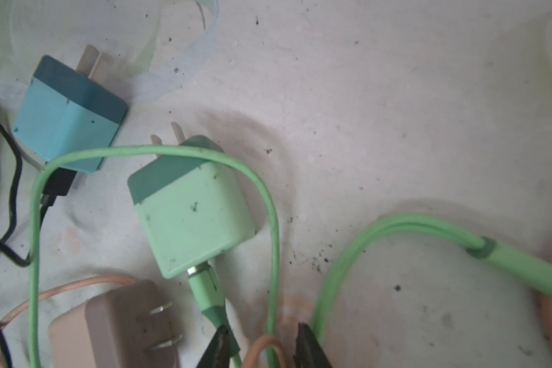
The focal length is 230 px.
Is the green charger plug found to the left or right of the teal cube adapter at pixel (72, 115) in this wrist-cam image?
right

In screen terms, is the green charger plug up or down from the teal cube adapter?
down

